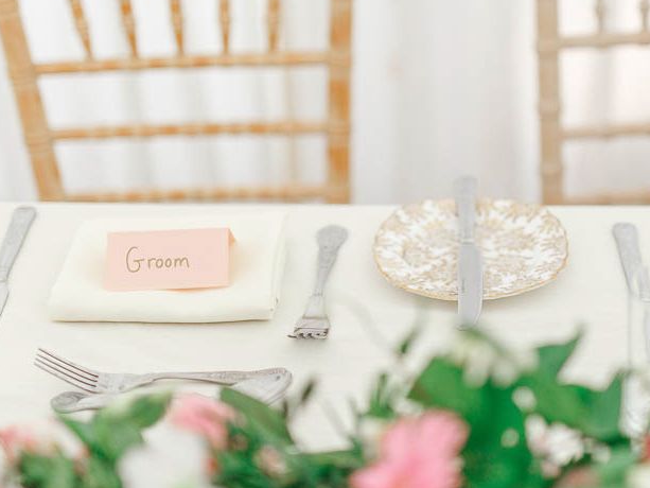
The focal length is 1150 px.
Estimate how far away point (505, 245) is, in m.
1.20
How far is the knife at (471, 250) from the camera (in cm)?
108.8
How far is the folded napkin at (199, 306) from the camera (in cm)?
111.9
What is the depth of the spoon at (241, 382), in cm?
97.4
